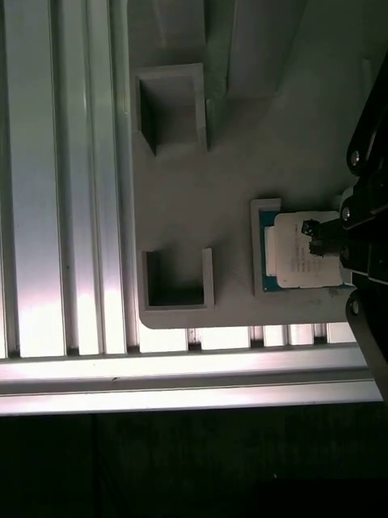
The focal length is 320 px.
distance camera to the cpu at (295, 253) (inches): 7
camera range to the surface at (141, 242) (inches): 8
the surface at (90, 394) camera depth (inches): 8
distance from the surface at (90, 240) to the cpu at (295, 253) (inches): 5
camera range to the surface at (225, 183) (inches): 8
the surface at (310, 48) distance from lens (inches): 8
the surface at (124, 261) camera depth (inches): 8
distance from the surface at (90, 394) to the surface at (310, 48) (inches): 10
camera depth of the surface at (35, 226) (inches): 8
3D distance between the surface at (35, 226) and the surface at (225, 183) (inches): 5
